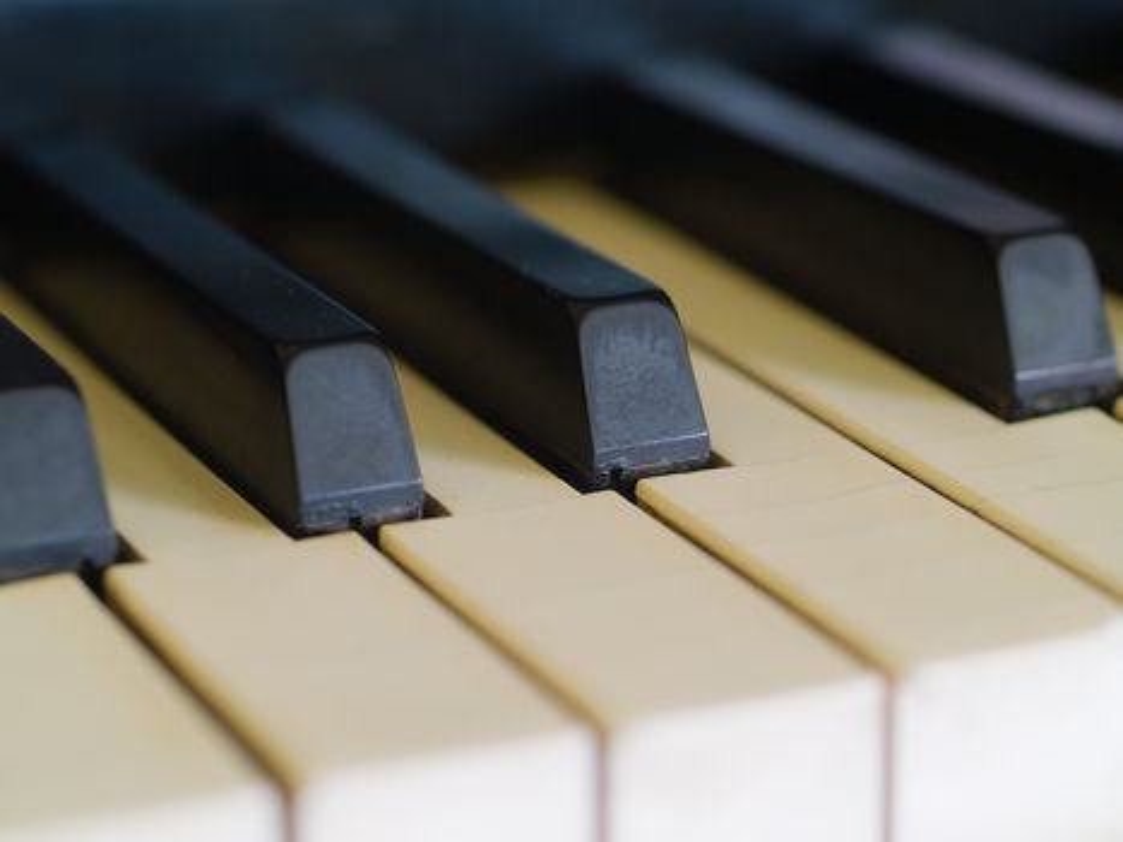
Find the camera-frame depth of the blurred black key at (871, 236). around 38.6 cm
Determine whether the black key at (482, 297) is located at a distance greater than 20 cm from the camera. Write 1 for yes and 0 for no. 1
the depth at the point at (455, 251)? around 37.0 cm
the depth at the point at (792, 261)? around 39.6 cm
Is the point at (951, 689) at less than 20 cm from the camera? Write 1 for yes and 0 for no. 0
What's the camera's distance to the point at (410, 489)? around 33.4 cm
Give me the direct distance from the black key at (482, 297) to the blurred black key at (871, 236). around 4.5 cm
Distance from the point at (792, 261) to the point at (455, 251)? around 4.2 cm
